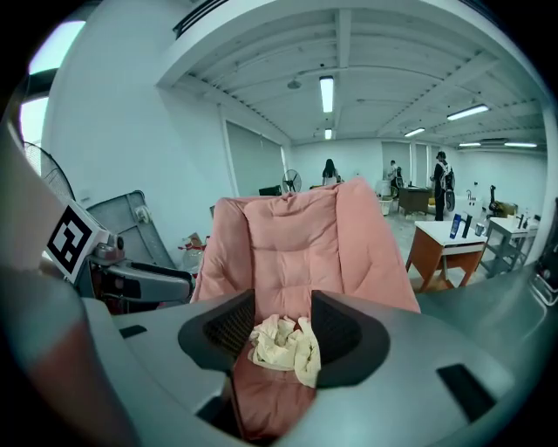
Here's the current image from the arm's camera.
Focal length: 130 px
distance from camera to the spot at (289,151)?
About 5.21 m from the camera.
what depth is the spot at (264,285) at
The depth is 0.48 m.
The spot at (276,179) closer than the spot at (391,220)? Yes or no?
No
Estimate how far from the lens the spot at (292,251) is.
The spot at (292,251) sits about 0.52 m away.
Given the spot at (183,176) and the spot at (398,163), return the one closer to the camera.
The spot at (183,176), it seems.
